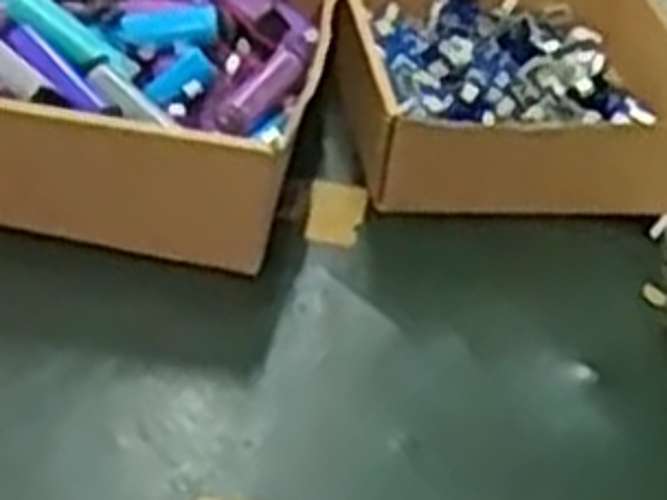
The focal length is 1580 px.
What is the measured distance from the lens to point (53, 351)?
644 millimetres

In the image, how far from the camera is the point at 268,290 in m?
0.693

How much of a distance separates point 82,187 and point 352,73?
162 mm

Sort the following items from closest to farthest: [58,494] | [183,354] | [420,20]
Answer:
[58,494]
[183,354]
[420,20]

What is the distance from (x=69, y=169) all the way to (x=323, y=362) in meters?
0.137

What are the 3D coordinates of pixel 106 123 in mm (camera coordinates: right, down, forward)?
(-95, -53, 663)

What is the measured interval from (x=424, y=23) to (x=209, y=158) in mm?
201

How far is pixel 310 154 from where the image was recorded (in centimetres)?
75.5

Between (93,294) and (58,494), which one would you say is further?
(93,294)

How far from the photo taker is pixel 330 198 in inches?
29.18

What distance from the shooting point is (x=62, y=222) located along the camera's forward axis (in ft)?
2.261

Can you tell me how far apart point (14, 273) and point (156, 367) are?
0.271 ft

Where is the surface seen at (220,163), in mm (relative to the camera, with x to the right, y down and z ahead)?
(-47, -36, 663)

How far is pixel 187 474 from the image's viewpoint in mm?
599

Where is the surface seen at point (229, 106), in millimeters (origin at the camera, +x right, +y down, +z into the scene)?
(-46, -63, 697)

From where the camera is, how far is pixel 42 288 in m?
0.676

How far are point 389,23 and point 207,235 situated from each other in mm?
194

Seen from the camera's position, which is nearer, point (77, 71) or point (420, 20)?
point (77, 71)

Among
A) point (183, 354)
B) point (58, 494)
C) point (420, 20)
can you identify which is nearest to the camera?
point (58, 494)

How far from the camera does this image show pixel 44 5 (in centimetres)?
72.4

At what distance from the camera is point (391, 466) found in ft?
2.032

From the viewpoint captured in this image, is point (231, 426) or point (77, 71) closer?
point (231, 426)

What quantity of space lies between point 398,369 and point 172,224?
0.378ft
